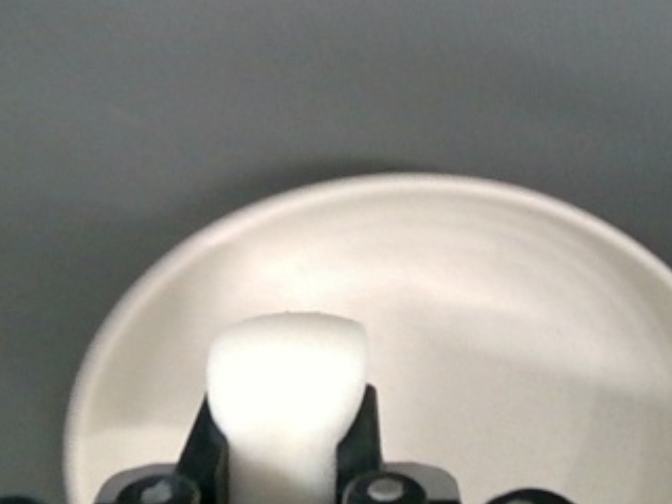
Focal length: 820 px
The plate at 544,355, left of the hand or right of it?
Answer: Right
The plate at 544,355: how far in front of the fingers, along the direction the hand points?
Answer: 8.5 cm
